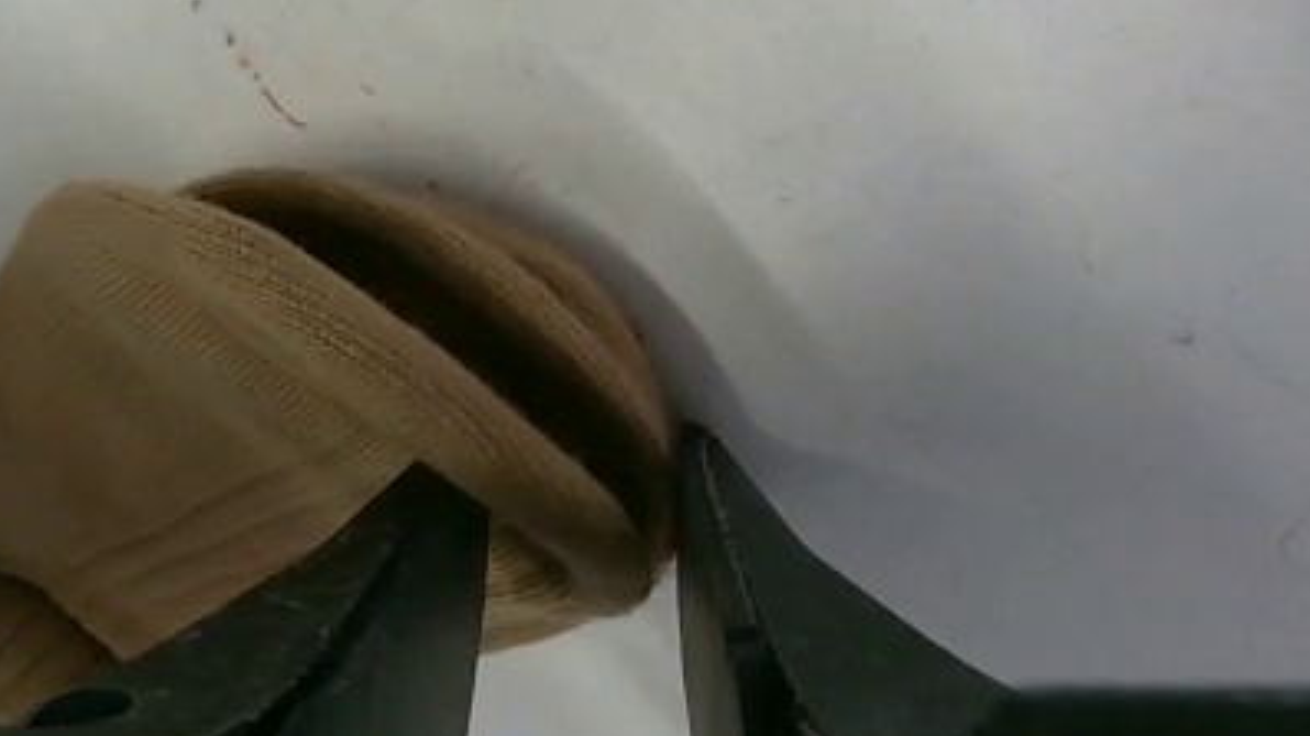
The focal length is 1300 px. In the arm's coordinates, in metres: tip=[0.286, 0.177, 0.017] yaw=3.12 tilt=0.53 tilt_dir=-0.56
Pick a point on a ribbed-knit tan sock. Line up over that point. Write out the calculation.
Ribbed-knit tan sock: pixel (189, 374)
Spot straight below the gripper: (578, 461)
Error right in the image ≈ -0.053 m
Error up in the image ≈ -0.002 m
Image right, in the arm's axes = (cos(yaw), sin(yaw)) = (cos(3.12), sin(3.12)) = (-1.000, 0.022)
Image up, in the arm's axes = (-sin(yaw), cos(yaw)) = (-0.022, -1.000)
Move = error right · image right + error up · image up = -0.053 · (-1.000, 0.022) + (-0.002) · (-0.022, -1.000) = (0.053, 0.001) m
Goal = tip + move = (0.286, 0.177) + (0.053, 0.001) = (0.339, 0.178) m
Length of the move = √(0.053² + 0.001²) = 0.053 m
Lined up already (within 0.02 m)? 0.053 ≥ 0.02, so no
